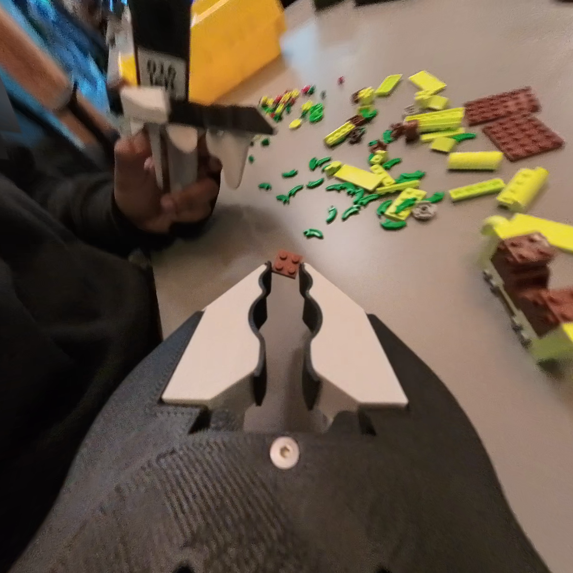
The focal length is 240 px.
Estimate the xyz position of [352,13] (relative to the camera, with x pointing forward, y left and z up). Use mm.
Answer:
(439, -120, 498)

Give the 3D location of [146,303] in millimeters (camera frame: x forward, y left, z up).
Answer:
(234, 137, -16)

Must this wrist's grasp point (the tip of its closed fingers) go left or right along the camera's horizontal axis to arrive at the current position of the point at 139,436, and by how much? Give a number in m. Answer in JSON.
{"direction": "left", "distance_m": 0.034}

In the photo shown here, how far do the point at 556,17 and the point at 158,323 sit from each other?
19.66 inches

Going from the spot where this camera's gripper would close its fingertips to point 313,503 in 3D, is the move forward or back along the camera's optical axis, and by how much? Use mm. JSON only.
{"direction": "back", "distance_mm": 110}

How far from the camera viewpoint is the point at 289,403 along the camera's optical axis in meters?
0.154

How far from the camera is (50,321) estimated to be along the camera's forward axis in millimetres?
186

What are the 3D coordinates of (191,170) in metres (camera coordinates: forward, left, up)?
(0.224, 0.089, 0.108)

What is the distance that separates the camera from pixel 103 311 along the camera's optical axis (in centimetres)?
21.1

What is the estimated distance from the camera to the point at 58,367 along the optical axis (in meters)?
0.165

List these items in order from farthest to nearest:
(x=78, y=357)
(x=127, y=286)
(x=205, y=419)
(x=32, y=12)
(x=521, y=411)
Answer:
(x=32, y=12) → (x=127, y=286) → (x=78, y=357) → (x=521, y=411) → (x=205, y=419)

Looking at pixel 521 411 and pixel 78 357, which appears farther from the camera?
pixel 78 357

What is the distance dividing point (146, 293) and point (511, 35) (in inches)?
18.25

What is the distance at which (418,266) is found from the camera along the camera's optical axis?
0.553ft

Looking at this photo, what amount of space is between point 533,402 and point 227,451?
5.85 inches

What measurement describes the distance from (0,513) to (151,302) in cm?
15.8

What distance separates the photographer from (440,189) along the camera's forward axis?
0.192 metres

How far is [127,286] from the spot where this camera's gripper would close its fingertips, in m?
0.177

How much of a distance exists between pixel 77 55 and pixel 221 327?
4401mm

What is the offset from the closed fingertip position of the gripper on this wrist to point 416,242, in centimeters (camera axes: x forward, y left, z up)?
(2.5, -9.6, 1.8)

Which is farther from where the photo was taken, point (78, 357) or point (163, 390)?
point (78, 357)

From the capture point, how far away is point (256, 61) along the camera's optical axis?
1.490 feet

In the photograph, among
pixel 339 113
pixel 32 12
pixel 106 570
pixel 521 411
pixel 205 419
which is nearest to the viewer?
pixel 106 570

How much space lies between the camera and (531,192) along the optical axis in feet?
0.520

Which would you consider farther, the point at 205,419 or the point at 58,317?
the point at 58,317

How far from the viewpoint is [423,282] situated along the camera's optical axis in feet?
0.532

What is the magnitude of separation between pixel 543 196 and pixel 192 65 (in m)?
0.531
